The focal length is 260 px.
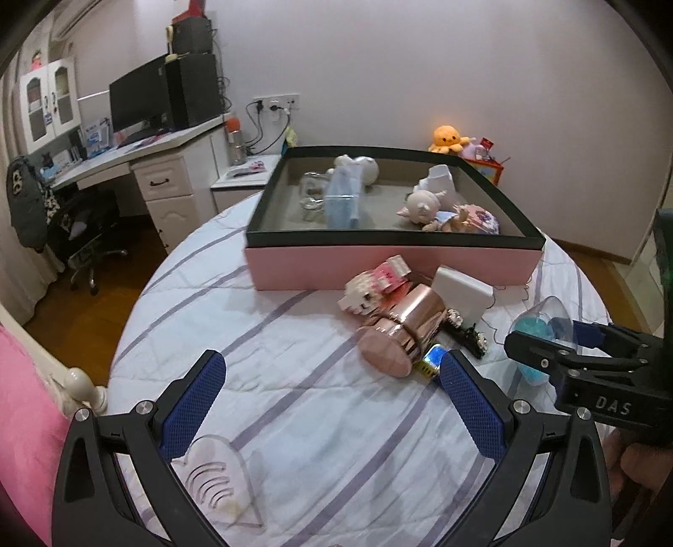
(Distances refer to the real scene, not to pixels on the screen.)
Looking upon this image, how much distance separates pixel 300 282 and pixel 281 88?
1.309m

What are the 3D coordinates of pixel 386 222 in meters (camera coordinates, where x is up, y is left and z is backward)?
(0.064, -0.066, -0.297)

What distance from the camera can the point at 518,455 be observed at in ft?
0.137

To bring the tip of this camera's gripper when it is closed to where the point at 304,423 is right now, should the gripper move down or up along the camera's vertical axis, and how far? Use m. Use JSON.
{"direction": "down", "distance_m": 0.055}

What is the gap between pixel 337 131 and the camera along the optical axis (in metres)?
1.214

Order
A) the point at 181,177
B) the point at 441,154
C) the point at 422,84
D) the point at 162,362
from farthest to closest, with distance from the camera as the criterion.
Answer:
the point at 422,84 > the point at 181,177 > the point at 441,154 > the point at 162,362

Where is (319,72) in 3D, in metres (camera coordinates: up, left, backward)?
(1.018, 0.052, -0.997)

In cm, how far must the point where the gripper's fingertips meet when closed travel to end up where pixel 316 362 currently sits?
5.1

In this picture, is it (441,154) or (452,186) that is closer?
(452,186)

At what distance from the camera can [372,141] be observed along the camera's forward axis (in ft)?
4.056

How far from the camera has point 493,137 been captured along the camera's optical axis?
1.092 m

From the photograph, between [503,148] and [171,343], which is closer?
[171,343]

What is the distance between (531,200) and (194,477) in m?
1.963

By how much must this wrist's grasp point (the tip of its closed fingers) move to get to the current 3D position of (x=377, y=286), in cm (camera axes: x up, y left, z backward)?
(2.8, -3.3, -4.7)

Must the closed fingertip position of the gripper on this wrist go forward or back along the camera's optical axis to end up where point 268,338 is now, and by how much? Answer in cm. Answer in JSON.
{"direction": "forward", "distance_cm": 5.7}

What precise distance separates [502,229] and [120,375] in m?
0.425

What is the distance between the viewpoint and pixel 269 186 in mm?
266

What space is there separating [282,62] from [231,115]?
0.396 meters

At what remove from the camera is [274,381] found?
0.163m

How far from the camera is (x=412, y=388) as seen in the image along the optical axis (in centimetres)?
15.8

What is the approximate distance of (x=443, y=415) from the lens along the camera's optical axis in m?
0.142

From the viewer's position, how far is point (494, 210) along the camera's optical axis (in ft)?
0.905

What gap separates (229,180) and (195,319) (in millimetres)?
1090

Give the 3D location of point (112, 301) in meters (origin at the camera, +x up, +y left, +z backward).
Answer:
(-0.146, 1.278, -1.118)

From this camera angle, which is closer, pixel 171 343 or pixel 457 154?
pixel 171 343

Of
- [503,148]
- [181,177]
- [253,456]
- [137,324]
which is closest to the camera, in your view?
[253,456]

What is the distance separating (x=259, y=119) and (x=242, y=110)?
11.9cm
